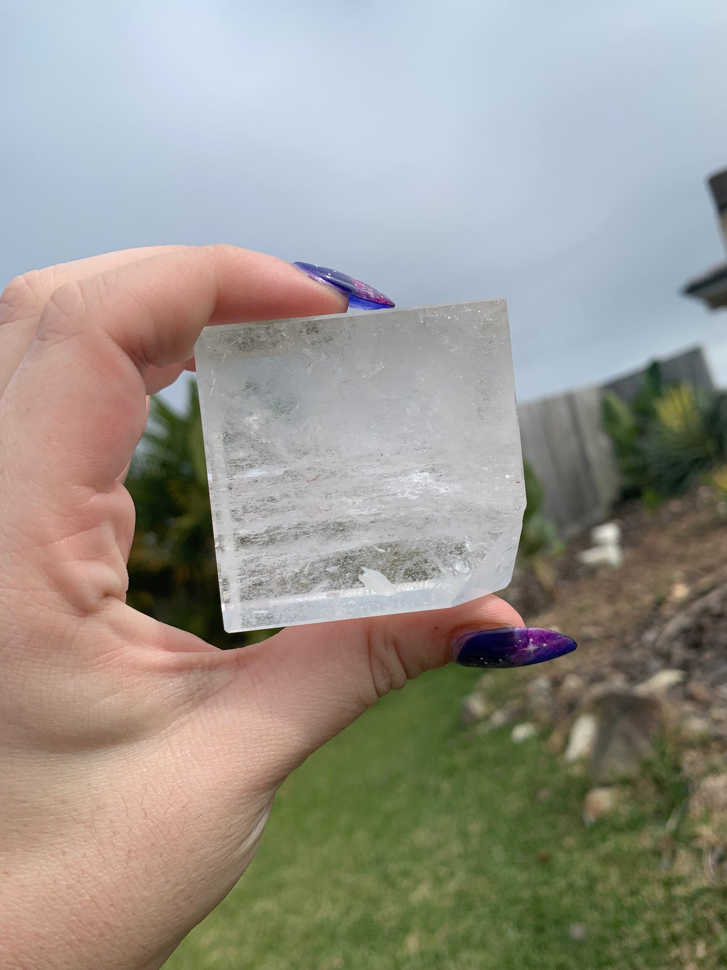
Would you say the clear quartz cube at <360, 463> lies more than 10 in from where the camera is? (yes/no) no
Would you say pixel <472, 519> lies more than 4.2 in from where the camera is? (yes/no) yes
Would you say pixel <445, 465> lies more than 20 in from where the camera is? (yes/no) no
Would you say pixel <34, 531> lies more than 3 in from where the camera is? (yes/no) yes
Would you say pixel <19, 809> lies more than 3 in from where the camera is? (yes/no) yes
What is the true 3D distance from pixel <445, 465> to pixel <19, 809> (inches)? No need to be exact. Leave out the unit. 4
